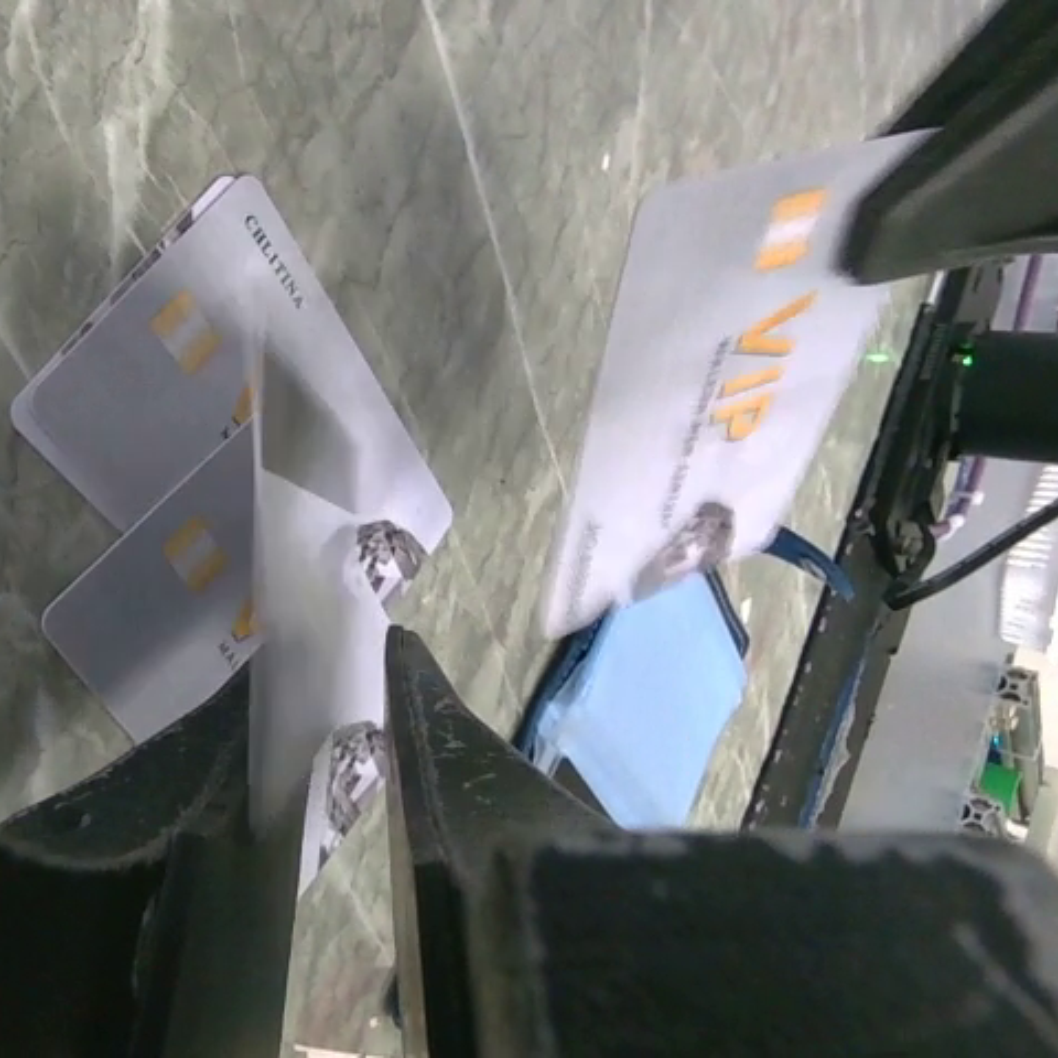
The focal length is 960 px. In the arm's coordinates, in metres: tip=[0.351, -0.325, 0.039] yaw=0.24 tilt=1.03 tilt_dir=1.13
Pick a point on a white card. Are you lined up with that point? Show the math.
White card: at (743, 325)
Spot straight below the gripper: (241, 615)
Error right in the image ≈ 0.033 m
Error up in the image ≈ 0.051 m
Image right, in the arm's axes = (cos(yaw), sin(yaw)) = (cos(0.24), sin(0.24)) = (0.971, 0.238)
Image up, in the arm's axes = (-sin(yaw), cos(yaw)) = (-0.238, 0.971)
Move = error right * image right + error up * image up = 0.033 * (0.971, 0.238) + 0.051 * (-0.238, 0.971) = (0.020, 0.057) m
Goal = tip + move = (0.351, -0.325) + (0.020, 0.057) = (0.371, -0.268) m
Length of the move = sqrt(0.020^2 + 0.057^2) = 0.060 m
Lined up (within 0.02 m)? 0.060 >= 0.02, so no
